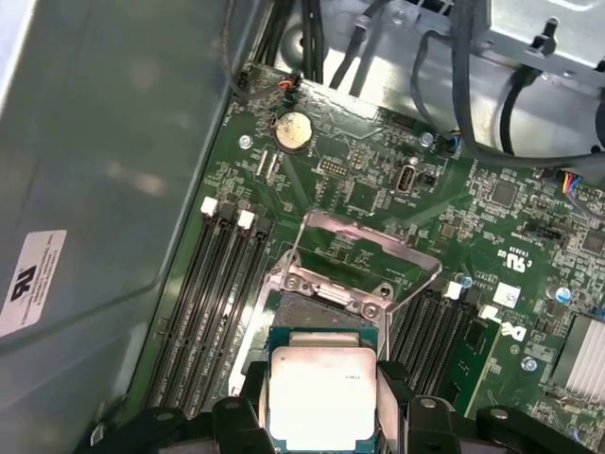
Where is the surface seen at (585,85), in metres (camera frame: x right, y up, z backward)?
(0.172, 0.089, -0.223)

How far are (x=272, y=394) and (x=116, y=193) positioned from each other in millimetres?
98

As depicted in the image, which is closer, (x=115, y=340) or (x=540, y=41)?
(x=540, y=41)

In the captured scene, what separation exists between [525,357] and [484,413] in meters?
0.137

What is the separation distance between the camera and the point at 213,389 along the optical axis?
0.217 m

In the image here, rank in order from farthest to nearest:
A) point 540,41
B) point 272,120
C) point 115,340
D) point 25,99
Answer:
point 272,120 > point 115,340 > point 540,41 > point 25,99

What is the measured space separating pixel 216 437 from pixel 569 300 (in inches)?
8.38

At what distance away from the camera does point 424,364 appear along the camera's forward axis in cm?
21.3

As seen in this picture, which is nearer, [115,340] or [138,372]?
[115,340]

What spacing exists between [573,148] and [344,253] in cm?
15.3

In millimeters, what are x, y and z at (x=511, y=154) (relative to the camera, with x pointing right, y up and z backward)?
(121, 45, -212)

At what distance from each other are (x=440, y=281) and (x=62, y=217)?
0.184 m

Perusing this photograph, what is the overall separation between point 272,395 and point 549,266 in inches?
6.81

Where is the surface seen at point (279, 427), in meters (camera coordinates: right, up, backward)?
(-0.009, -0.079, -0.151)

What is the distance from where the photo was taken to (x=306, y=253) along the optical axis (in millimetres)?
215

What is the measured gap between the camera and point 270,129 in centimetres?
21.0

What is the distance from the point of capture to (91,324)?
5.94 inches

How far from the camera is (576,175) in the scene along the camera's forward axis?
0.193m

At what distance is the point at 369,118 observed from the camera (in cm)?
21.2

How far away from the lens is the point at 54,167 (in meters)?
0.097

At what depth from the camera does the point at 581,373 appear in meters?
0.205

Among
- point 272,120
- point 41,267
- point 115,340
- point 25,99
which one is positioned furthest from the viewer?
point 272,120

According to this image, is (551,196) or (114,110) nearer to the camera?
(114,110)
